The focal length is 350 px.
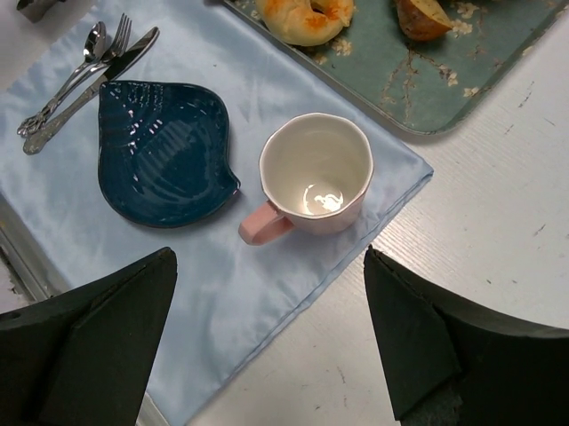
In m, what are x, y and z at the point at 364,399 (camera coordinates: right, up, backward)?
(0.072, -0.165, -0.314)

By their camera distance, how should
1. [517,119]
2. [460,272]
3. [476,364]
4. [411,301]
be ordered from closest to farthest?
[476,364], [411,301], [460,272], [517,119]

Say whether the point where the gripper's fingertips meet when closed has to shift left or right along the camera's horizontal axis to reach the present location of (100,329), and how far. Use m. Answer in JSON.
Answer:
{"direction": "left", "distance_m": 0.040}

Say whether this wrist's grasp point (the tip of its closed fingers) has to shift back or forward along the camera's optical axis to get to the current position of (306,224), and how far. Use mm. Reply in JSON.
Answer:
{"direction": "forward", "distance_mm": 123}

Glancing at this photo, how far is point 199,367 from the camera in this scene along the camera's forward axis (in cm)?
33.4

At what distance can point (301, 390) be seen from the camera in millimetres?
324

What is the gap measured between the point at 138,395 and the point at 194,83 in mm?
382

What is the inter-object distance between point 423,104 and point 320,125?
15.7 cm

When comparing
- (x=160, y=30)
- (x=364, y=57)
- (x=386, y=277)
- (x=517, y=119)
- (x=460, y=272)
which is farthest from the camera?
(x=160, y=30)

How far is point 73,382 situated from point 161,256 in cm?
6.0

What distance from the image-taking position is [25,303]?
15.24 inches

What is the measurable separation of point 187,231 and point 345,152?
0.191 metres

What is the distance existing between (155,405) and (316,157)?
11.10 inches

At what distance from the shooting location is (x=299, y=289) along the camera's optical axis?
339 millimetres

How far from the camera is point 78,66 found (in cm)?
44.8

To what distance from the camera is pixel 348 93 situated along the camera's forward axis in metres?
0.379

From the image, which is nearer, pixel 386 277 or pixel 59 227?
pixel 386 277

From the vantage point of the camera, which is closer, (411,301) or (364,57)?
(411,301)

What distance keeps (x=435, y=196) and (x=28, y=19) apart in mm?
592

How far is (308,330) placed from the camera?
1.096 ft

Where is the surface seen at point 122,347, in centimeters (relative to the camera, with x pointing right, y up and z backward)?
(-4.6, -3.7, -9.8)

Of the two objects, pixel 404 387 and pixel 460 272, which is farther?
pixel 460 272

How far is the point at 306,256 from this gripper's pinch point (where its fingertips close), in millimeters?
200

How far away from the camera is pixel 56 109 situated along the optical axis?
1.446 ft

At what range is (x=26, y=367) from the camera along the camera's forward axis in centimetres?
6.1

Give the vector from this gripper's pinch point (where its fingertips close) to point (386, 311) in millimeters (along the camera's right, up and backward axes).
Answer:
(41, -15, 30)

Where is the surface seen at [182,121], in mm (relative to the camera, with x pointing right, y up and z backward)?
(-113, 107, -383)
